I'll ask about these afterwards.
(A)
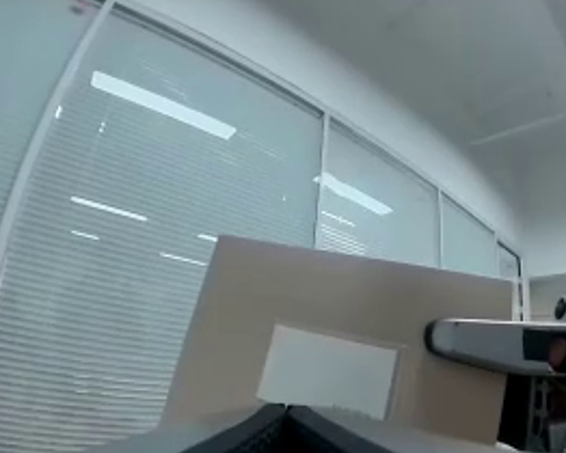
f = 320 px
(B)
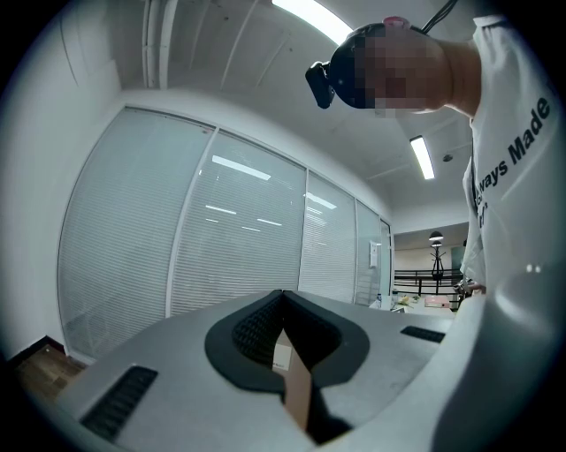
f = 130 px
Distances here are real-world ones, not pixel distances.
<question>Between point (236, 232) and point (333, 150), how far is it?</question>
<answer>2.17 m.</answer>
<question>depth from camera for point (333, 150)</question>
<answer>2.11 m.</answer>
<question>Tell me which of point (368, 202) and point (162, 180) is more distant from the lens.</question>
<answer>Point (368, 202).</answer>
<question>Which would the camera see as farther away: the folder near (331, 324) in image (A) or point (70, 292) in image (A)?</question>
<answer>Point (70, 292) in image (A).</answer>
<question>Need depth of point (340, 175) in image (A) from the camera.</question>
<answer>1.64 m.</answer>
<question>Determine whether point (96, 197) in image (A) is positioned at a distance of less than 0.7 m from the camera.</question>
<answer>No.</answer>
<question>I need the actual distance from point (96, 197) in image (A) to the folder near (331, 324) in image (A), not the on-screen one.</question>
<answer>0.98 m.</answer>
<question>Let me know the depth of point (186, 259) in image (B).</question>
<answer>0.83 m.</answer>
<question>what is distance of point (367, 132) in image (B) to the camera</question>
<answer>2.08 m.</answer>
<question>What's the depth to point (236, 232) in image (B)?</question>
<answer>1.06 m.</answer>
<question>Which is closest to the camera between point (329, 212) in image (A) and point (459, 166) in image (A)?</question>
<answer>Point (329, 212) in image (A).</answer>
